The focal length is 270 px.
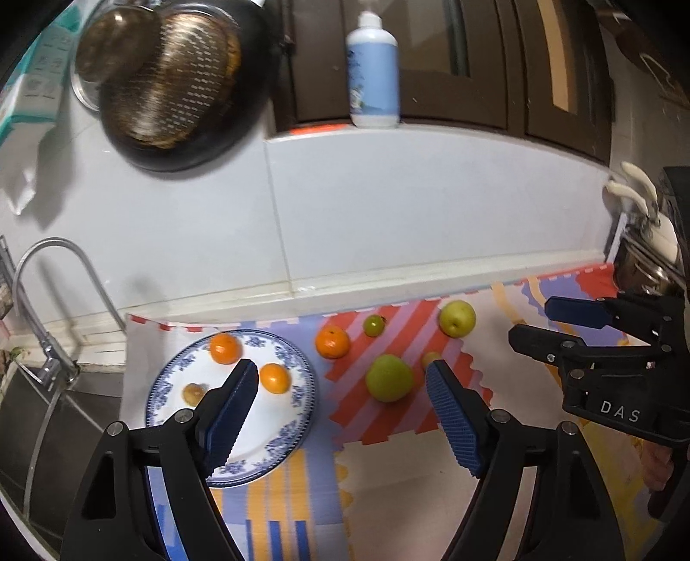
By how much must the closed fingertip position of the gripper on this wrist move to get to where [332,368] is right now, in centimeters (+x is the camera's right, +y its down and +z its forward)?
(-1.0, 5.5, 17.9)

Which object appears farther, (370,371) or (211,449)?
(370,371)

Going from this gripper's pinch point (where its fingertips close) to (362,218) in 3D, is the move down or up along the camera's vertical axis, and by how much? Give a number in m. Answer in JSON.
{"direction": "up", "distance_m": 0.128}

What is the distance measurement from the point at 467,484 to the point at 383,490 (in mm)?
79

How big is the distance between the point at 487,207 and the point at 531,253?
0.504ft

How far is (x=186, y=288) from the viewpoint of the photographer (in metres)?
0.34

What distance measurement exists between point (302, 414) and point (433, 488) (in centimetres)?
15.0

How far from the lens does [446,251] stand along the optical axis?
36.3 cm

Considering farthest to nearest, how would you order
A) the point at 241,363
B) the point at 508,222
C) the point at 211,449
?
the point at 508,222, the point at 241,363, the point at 211,449

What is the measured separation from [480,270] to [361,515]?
368 mm

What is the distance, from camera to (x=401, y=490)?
185 mm

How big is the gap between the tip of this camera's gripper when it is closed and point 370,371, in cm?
13.7

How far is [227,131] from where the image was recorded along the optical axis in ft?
0.71

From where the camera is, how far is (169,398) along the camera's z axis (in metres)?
0.27

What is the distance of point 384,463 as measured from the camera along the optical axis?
209 millimetres

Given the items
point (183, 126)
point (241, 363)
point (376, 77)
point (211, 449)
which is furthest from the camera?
point (376, 77)

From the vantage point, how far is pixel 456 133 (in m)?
0.27

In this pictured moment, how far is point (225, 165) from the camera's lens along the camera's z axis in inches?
10.09

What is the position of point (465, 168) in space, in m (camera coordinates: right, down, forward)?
(0.160, -0.162, 0.290)

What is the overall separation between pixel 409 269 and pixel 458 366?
6.02 inches

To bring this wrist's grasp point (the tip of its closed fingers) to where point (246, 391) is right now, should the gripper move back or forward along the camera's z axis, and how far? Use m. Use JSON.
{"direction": "back", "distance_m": 0.035}

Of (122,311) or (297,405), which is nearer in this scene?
(297,405)

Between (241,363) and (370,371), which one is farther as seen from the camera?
(370,371)

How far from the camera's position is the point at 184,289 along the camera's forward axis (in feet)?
1.13

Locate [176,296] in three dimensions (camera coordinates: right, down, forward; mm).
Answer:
(-252, 5, 347)

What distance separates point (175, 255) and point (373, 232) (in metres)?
0.27

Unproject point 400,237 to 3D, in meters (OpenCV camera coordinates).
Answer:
(0.078, -0.074, 0.341)
